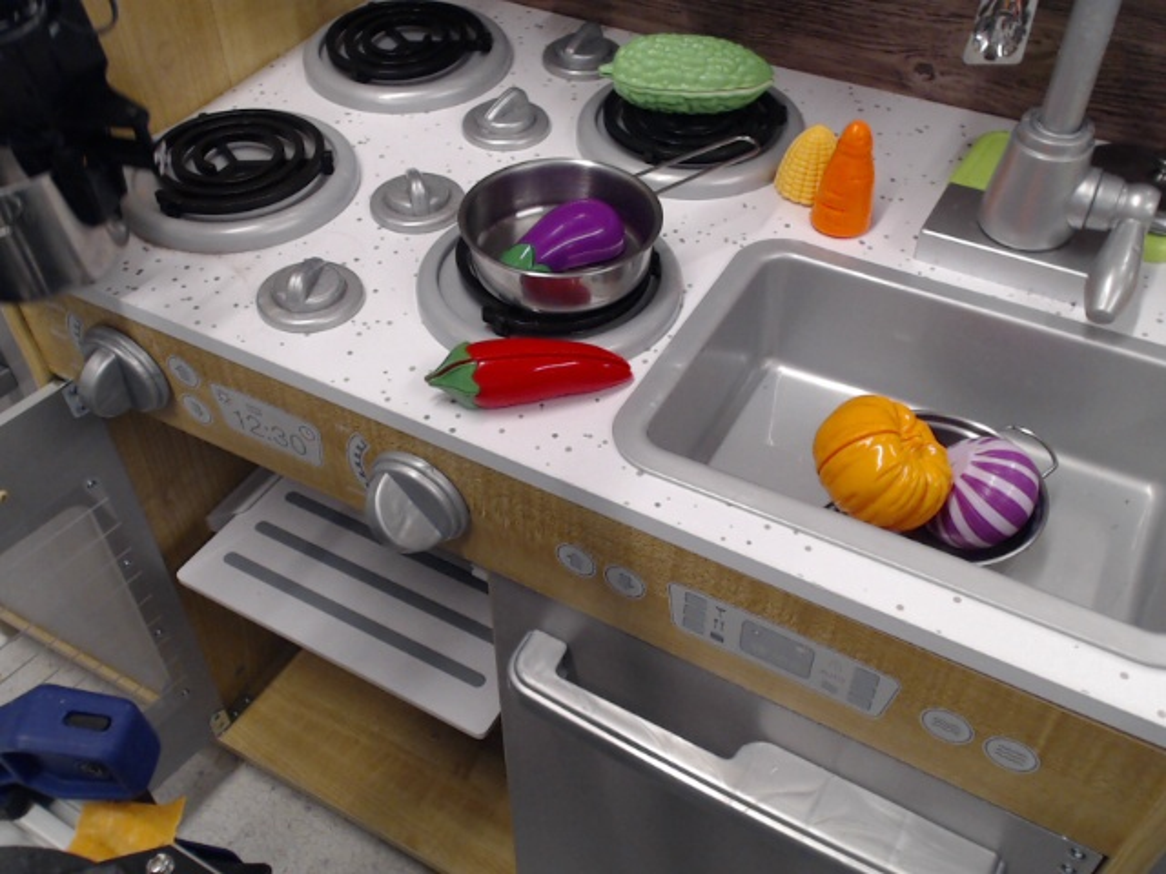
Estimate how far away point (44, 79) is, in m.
0.468
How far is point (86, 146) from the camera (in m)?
0.493
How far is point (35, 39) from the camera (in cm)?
45.8
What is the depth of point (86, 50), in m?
0.488
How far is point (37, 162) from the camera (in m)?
0.503
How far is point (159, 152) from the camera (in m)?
0.496
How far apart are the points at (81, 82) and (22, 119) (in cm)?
3.0
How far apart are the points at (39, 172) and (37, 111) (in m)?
0.038
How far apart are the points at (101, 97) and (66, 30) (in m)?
0.029
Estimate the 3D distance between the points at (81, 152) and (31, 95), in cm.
3.0
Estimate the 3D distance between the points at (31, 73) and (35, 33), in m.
0.016
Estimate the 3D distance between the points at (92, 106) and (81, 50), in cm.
2.6
